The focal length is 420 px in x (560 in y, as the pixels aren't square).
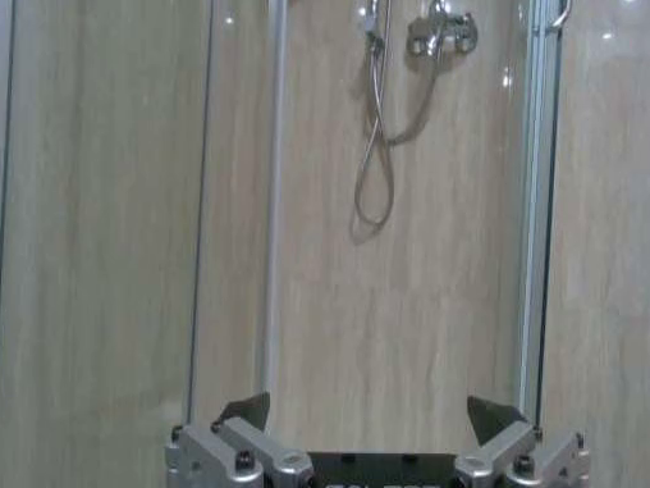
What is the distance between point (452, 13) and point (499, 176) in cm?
39.0

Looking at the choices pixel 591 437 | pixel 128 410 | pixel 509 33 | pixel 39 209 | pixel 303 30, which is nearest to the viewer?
pixel 39 209

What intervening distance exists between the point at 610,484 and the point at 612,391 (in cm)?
18.0

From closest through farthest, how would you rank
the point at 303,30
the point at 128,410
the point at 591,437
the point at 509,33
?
the point at 128,410
the point at 591,437
the point at 509,33
the point at 303,30

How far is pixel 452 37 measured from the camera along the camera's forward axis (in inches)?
47.05

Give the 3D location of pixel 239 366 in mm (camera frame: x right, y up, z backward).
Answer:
(-261, -283, -1292)

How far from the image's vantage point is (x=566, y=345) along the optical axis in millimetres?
1073

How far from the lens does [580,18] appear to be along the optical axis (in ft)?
3.63

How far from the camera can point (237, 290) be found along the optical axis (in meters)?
1.28

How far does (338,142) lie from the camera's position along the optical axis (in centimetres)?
131.2

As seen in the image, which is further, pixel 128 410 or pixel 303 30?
pixel 303 30

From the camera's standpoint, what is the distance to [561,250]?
1081 mm

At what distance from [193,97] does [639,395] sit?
4.079 ft

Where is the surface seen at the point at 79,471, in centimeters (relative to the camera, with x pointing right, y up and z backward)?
(-42.3, -29.6, -73.2)

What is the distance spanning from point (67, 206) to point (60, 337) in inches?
6.38

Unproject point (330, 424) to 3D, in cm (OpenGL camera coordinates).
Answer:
(1.9, -41.4, -126.8)

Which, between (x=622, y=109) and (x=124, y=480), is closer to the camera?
(x=124, y=480)

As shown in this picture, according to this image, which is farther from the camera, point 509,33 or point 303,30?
point 303,30

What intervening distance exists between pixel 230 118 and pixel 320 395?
0.67 meters

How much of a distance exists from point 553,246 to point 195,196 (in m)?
0.94

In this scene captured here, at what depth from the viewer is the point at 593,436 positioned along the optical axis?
97.8 cm

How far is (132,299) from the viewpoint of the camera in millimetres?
819

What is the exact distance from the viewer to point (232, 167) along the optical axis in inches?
48.53
